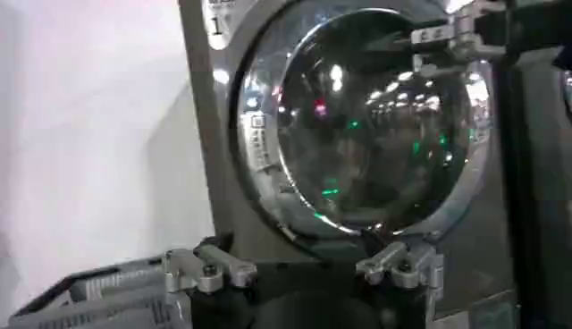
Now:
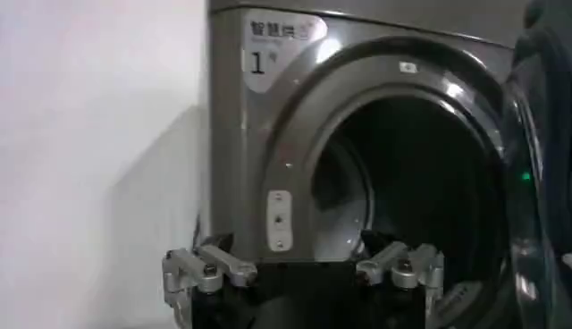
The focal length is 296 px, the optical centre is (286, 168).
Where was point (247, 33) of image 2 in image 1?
[205, 3]
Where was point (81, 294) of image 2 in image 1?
[141, 230]
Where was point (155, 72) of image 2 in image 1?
[162, 39]
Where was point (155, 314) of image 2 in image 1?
[198, 241]
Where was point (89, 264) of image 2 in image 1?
[142, 207]
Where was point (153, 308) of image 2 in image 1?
[196, 237]
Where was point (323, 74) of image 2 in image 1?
[271, 24]
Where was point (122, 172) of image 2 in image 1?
[152, 131]
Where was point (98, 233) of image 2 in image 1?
[144, 183]
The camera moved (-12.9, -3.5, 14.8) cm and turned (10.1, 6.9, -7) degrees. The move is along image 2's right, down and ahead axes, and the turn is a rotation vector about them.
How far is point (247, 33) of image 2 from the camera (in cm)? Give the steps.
Same point in image 1: (205, 3)
Lens distortion: small
With the camera's turn undone = (205, 3) rotated by (-10.1, -6.9, 7) degrees = (191, 51)
Shift in x = 191 - 247 = -56 px
Pixels from centre = 191 - 286 = -95 px
Depth = (focal length × move right - pixels from centre × move ahead) / shift = (296 × (-12.9) - (-95) × 14.8) / (-56) = (-3818.4 - (-1406)) / (-56) = -2412.4 / (-56) = 43.1 cm
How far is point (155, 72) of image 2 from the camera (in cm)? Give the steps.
Same point in image 1: (162, 39)
Lens distortion: small
With the camera's turn undone = (162, 39) rotated by (-10.1, -6.9, 7) degrees = (141, 76)
Shift in x = 141 - 155 = -14 px
Pixels from centre = 141 - 286 = -145 px
Depth = (focal length × move right - pixels from centre × move ahead) / shift = (296 × (-12.9) - (-145) × 14.8) / (-14) = (-3818.4 - (-2146)) / (-14) = -1672.4 / (-14) = 119.5 cm
